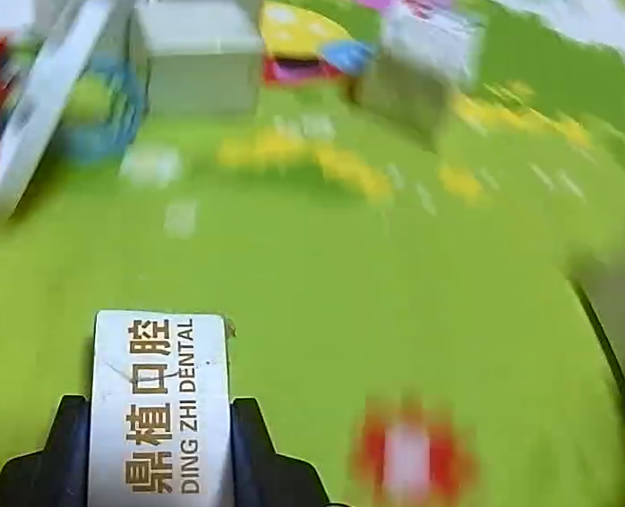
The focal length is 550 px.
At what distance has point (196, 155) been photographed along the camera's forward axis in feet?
0.62

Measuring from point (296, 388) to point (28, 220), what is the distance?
9.4cm

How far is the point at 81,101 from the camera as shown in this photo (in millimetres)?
175

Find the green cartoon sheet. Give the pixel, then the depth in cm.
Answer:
(254, 276), 16.2 cm

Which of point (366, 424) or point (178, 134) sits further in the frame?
point (178, 134)

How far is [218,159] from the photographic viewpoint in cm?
19.1

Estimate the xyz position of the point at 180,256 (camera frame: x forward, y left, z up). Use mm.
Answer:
(159, 39, -1)

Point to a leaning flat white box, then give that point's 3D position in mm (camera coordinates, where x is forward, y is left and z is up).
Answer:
(48,97), at (123, 64, 40)

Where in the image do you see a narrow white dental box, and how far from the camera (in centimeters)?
(162,482), 9.8 centimeters

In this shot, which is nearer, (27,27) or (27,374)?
(27,374)

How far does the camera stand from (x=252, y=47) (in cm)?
19.2

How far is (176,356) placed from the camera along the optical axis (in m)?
0.12

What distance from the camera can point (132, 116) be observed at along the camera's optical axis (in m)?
0.18

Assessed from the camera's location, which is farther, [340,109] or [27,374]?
[340,109]

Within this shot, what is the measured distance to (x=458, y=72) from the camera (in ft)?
0.70

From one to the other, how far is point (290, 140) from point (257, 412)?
0.393 ft

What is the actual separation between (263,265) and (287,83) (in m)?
0.11

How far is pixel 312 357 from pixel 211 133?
96 millimetres

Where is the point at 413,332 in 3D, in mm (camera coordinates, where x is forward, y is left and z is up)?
(165, -31, -23)

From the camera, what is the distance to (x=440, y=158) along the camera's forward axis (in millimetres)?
230
